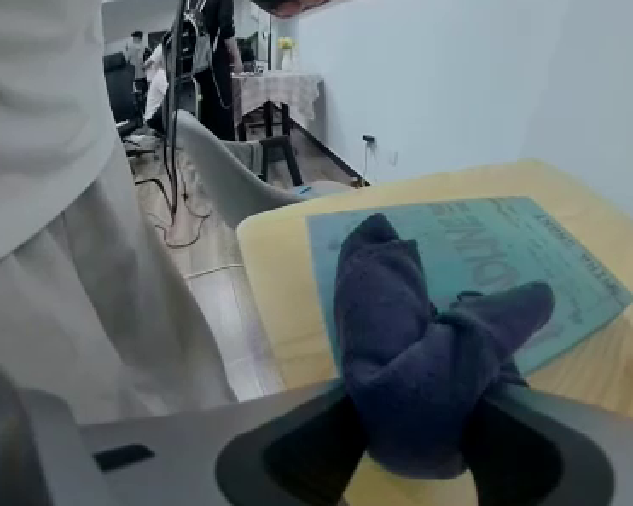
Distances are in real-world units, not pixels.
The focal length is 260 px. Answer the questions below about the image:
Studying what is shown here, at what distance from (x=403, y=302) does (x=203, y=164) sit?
54.3 cm

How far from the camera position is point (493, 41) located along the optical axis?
57.3 centimetres

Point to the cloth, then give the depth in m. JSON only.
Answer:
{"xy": [417, 346], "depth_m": 0.083}

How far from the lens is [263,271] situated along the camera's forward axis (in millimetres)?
233

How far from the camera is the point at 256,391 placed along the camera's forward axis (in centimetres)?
93.3

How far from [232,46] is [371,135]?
117.9cm

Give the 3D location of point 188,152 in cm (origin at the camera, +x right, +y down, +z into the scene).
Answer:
(-27.3, -20.1, 53.2)

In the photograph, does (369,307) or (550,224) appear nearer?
(369,307)

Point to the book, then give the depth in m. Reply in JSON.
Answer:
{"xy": [545, 266], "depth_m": 0.153}

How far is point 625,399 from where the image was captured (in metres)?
0.086

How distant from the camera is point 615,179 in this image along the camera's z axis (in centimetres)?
33.3

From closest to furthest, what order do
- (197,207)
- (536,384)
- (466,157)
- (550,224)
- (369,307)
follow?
(369,307) < (536,384) < (550,224) < (466,157) < (197,207)

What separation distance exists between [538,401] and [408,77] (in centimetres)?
144.4

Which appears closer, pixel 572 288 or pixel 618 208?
pixel 572 288

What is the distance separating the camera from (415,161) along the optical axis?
121.1cm

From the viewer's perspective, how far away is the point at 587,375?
111 mm

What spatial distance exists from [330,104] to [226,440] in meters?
2.516

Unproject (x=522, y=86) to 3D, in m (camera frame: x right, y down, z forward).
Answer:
(0.579, -0.531, 0.527)

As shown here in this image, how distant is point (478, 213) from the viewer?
0.210 metres
